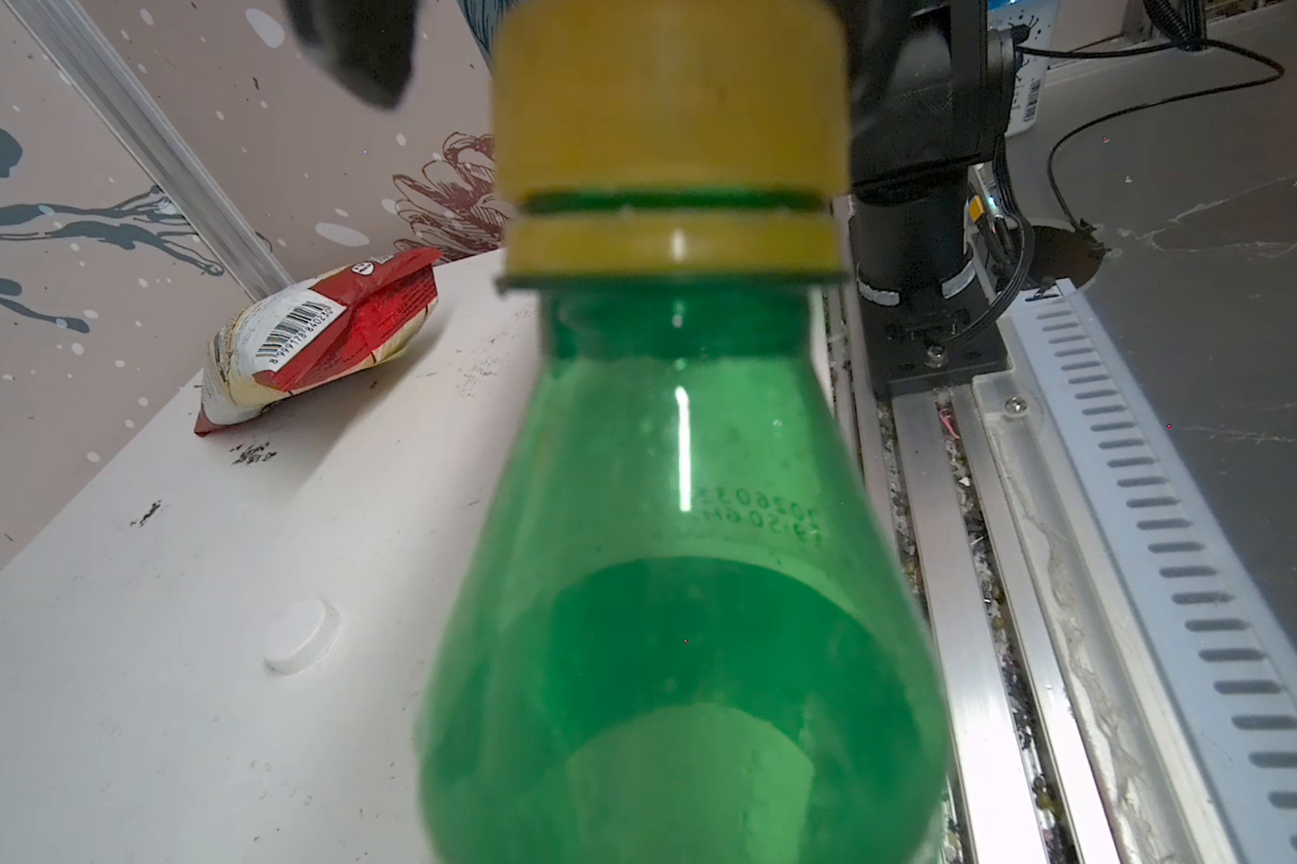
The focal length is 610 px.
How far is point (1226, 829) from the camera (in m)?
0.180
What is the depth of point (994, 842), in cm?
19.7
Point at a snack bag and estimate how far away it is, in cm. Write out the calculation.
Location: (338, 321)
Opposite edges: (293, 286), (333, 379)
Apparent size = √((333 − 293)² + (379 − 286)²) = 101 px
Actual size ≈ 7.5 cm
Distance = focal length × actual size ÷ apparent size = 610 × 7.5 ÷ 101 = 45.3 cm
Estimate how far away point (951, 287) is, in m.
0.367
